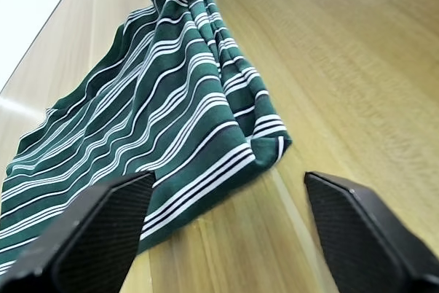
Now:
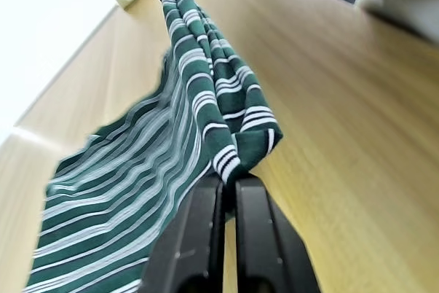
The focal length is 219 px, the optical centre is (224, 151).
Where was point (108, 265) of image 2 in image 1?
hidden
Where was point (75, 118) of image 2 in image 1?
[56, 77]
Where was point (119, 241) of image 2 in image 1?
hidden
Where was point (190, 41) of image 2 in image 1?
moved
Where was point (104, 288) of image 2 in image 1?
hidden
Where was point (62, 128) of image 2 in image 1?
[43, 90]
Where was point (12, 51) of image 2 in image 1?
out of view
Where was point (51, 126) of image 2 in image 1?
[32, 90]
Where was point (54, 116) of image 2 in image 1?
[35, 79]
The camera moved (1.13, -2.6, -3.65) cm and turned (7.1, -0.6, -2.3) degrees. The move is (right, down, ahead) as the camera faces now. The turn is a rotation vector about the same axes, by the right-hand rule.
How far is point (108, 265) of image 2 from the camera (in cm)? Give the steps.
Match in image 1: hidden, so can't triangulate
Estimated depth ≈ 16.6 cm
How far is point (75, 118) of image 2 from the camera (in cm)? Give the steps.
Match in image 1: (56, 77)
Lens distortion: small
Corrected for the turn = (56, 77) rotated by (-7.1, 0.6, 2.3) degrees = (68, 100)
Parallax in y = 100 - 118 = -18 px
Pixels from centre = 100 - 151 = -51 px
Depth = (focal length × move down - pixels from centre × move ahead) / parallax = (219 × (-2.6) - (-51) × (-3.65)) / (-18) = (-569.4 - 186.15) / (-18) = -755.55 / (-18) = 42.0 cm
